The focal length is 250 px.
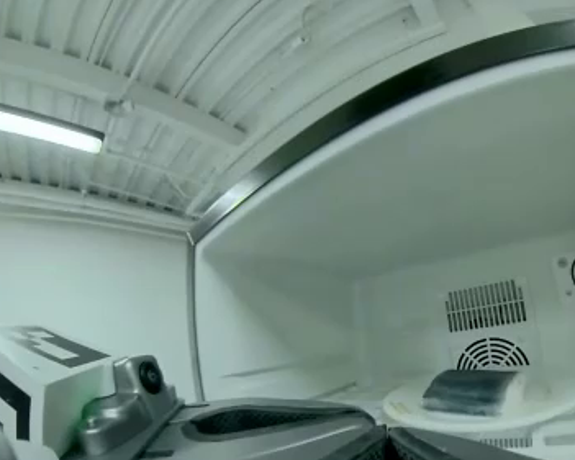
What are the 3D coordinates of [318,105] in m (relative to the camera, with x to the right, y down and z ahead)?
(0.220, -1.126, 2.298)

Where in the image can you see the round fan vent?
(492,359)

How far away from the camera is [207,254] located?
27.5cm

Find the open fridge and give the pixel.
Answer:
(348, 177)

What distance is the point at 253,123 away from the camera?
8.969 feet

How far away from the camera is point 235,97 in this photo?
253.5 cm

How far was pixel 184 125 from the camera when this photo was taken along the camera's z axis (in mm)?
2452

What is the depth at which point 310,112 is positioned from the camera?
237.5 centimetres

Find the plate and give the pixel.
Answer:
(547, 403)

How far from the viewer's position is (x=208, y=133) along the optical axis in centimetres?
256.8

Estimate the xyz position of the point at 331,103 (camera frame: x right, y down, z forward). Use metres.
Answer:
(0.329, -1.143, 2.265)

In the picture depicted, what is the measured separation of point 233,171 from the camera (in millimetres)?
3127

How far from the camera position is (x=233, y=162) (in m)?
2.995

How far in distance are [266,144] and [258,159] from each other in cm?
23.5
